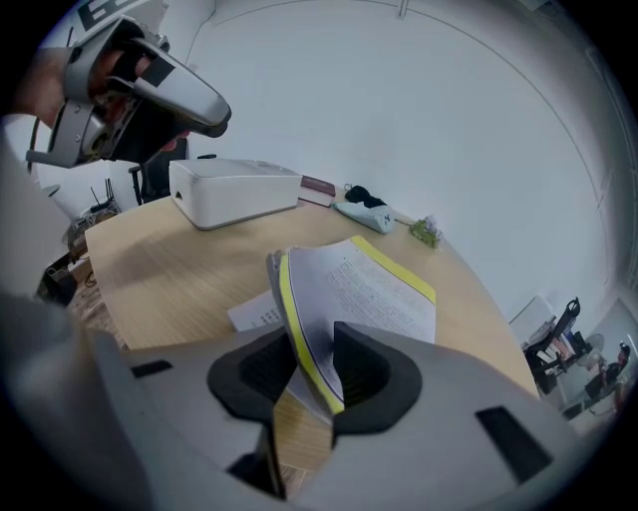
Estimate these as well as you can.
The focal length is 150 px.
**Report the point-to-point distance between pixel (446, 157) and pixel (362, 166). Answer in cm. A rough figure will do. Answer in a sentence.**
The distance of pixel (446, 157) from pixel (362, 166) is about 50 cm.

**How far is the yellow-edged book at (384, 287) from me, looking through this camera, in cm? A rough figure will do. Answer in a sentence.**
The range from the camera to the yellow-edged book at (384, 287) is 20 cm.

**how far away is pixel (393, 270) from the camera in this shot
Answer in cm. A rough figure will do. Answer in a sentence.**
Pixel (393, 270) is at a depth of 23 cm.

**Kindly provide the distance between the yellow-edged book at (384, 287) and pixel (292, 118). Answer in cm. A rough figure will do. Answer in a sentence.**
The segment joining the yellow-edged book at (384, 287) and pixel (292, 118) has a length of 107 cm.

**Pixel (248, 224) is how far from the camera, in cm? A rough figure will do. Answer in a sentence.**
The distance from the camera to pixel (248, 224) is 26 cm.

**Where along the depth axis is pixel (292, 118), counting from the camera, in cm? A rough figure will do. Answer in a sentence.**
The camera is separated from pixel (292, 118) by 75 cm.

**Could you estimate how far pixel (446, 157) is from the camera, in cm? A rough figure will do. Answer in a sentence.**
The photo places pixel (446, 157) at a depth of 62 cm.

